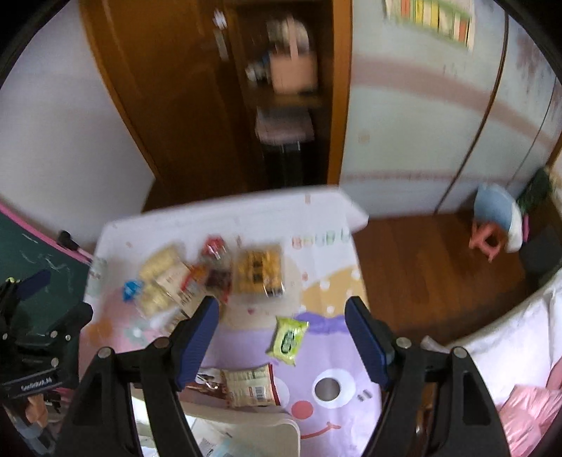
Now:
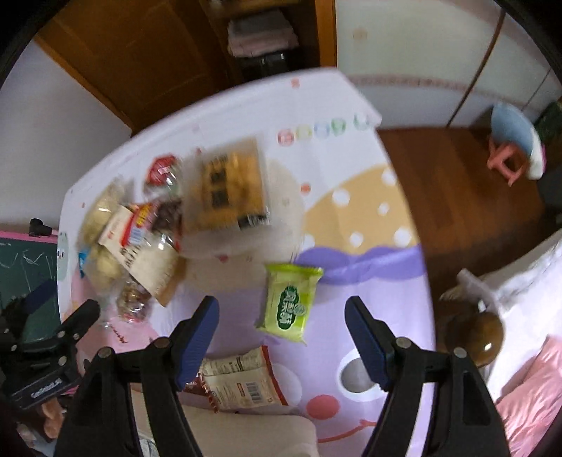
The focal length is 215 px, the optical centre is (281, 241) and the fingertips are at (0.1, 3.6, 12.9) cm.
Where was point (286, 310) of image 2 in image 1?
[286, 343]
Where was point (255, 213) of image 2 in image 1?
[276, 288]
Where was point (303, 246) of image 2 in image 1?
[299, 310]
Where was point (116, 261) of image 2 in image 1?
[170, 298]
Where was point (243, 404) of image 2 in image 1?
[251, 402]
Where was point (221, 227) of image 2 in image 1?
[256, 293]
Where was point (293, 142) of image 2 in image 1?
[301, 247]
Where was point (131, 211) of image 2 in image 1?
[188, 268]
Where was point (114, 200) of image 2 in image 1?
[176, 257]
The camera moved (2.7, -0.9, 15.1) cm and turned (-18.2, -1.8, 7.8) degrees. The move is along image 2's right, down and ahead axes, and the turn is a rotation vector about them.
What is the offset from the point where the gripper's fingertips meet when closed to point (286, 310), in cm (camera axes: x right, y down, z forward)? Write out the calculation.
Match in image 1: (286, 343)
Lens distortion: too large to triangulate
Depth ≈ 17.5 cm
Right of the camera = (x - centre x) * depth / focal length = (286 - 281) * 17.5 / 215 = 0.4 cm
Down from the camera = (y - centre y) * depth / focal length = (310 - 241) * 17.5 / 215 = 5.6 cm
From the fingertips = (right, down, depth) - fingertips = (0.4, 5.6, 17.5) - (0.1, 3.6, 12.9) = (0.3, 2.0, 4.6) cm
Between the fingers? no
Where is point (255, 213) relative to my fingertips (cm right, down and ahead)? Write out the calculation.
Match in image 1: (276, 288)
Lens distortion: small
With the camera's turn undone = (276, 288) rotated by (18.2, 1.8, -7.8) degrees = (285, 219)
Disparity in x = 285 - 255 = 30 px
Pixels from centre = 285 - 281 = 4 px
Depth = (focal length * move right - pixels from centre * move ahead) / disparity = (215 * 2.7 - 4 * 15.1) / 30 = (580.5 - 60.4) / 30 = 520.1 / 30 = 17.3 cm
Right of the camera = (x - centre x) * depth / focal length = (255 - 281) * 17.3 / 215 = -2.1 cm
Down from the camera = (y - centre y) * depth / focal length = (213 - 241) * 17.3 / 215 = -2.3 cm
From the fingertips = (right, down, depth) - fingertips = (-2.1, -2.3, 17.3) - (0.1, 3.6, 12.9) = (-2.2, -5.9, 4.4) cm
Between the fingers? no
